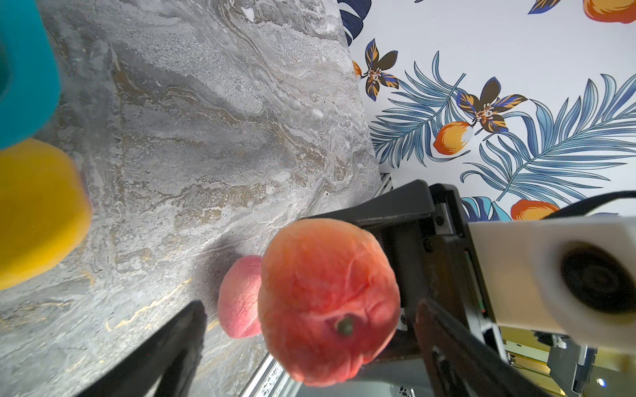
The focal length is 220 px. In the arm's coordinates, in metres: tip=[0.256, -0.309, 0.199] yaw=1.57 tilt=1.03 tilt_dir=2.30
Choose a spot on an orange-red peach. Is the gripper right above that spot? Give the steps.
Orange-red peach: at (327, 301)
Spot straight below the gripper: (313, 313)
Error right in the image ~ -0.005 m (as if seen from straight overhead; perspective puts the point's pixel right of the landing spot)
Error up in the image ~ 0.008 m
Image right, in the arm's axes = (cos(yaw), sin(yaw)) = (cos(1.57), sin(1.57)) = (0.001, 1.000)
Image up, in the arm's axes = (-sin(yaw), cos(yaw)) = (-1.000, 0.001)
Move = error right * image right + error up * image up = -0.005 * (0.001, 1.000) + 0.008 * (-1.000, 0.001) = (-0.008, -0.005) m
Target = tip + move = (0.256, -0.309) + (-0.008, -0.005) = (0.248, -0.314) m
Length of the move = sqrt((-0.008)**2 + (-0.005)**2) = 0.009 m
Lined up (within 0.02 m)? 0.009 < 0.02, so yes
